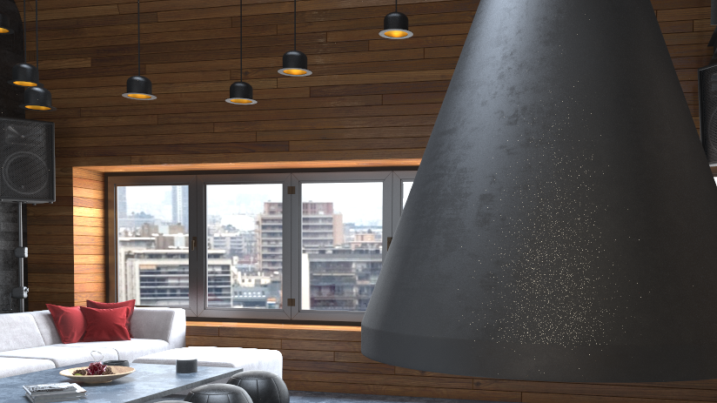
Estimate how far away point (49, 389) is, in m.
3.810
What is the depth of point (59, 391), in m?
3.853
